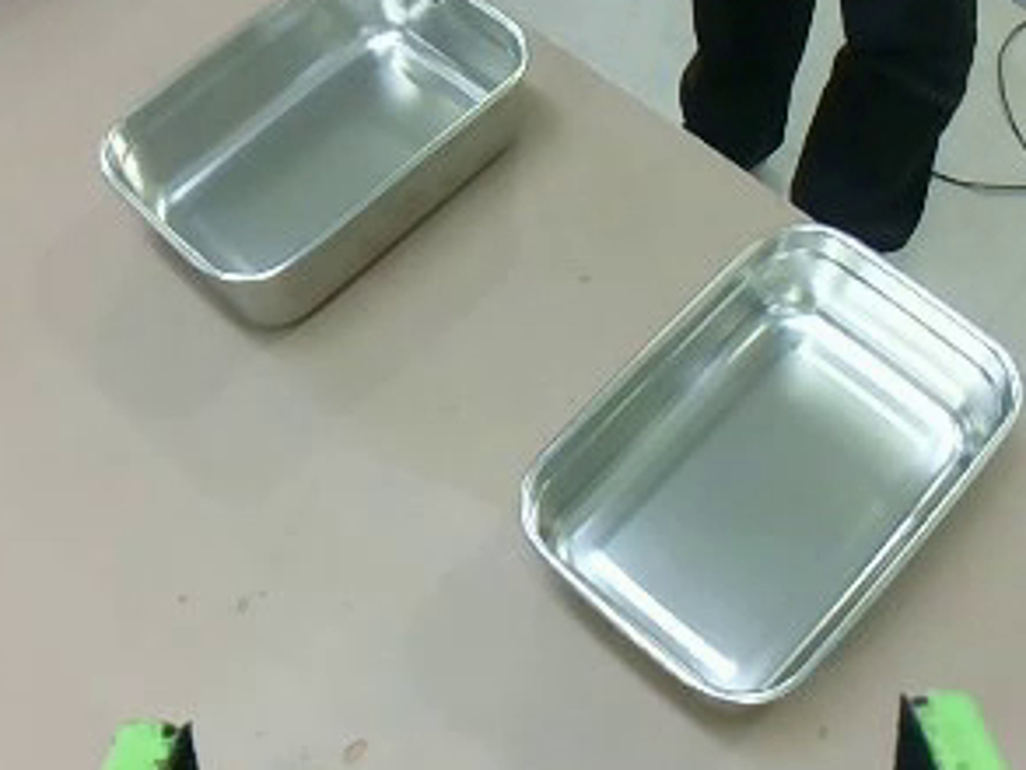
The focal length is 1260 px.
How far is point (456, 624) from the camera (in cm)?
50.4
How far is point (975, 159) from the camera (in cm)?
167.1
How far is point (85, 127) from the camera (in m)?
0.646
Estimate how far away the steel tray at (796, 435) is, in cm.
51.0
